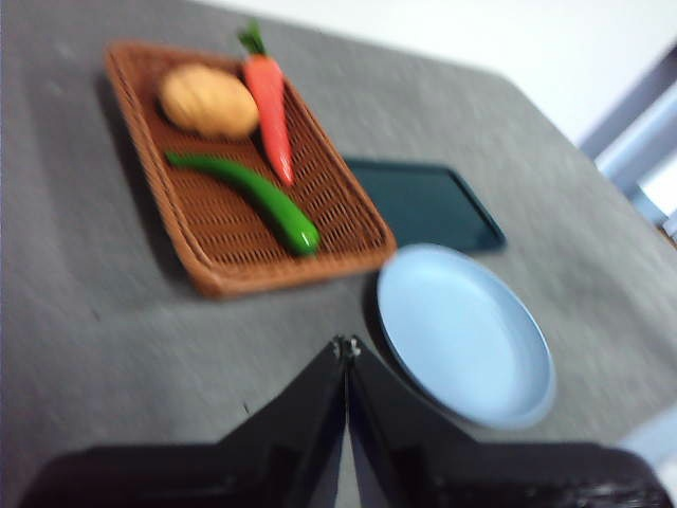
to reach the yellow fruit the gripper should move how much each direction in its frame
A: 0.127 metres right, 0.049 metres up, 0.353 metres forward
B: 0.127 metres left, 0.049 metres down, 0.353 metres forward
C: 0.127 metres right, 0.049 metres down, 0.353 metres forward
D: 0.127 metres left, 0.049 metres up, 0.353 metres forward
D

how to center the jaws on the carrot? left or right, up or down, how much
A: 0.078 metres left, 0.047 metres down
B: 0.078 metres right, 0.047 metres down
C: 0.078 metres left, 0.047 metres up
D: 0.078 metres right, 0.047 metres up
C

Should the jaws be shifted right to match up with the blue plate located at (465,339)?
A: Yes
B: No
A

I need to know whether the basket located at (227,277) is less than 0.1 metres from the hand's fingertips.
A: Yes
B: No
B

If we only count the gripper's forward direction, how far is the carrot from the fingertips?
A: 0.402 metres
B: 0.826 metres
C: 0.196 metres
A

Sideways move to line up with the pepper, please.
A: 0.061 metres left
B: 0.061 metres right
A

Along the direction of approach, how far does the pepper lie ahead of the tips?
A: 0.296 metres
B: 0.138 metres
A

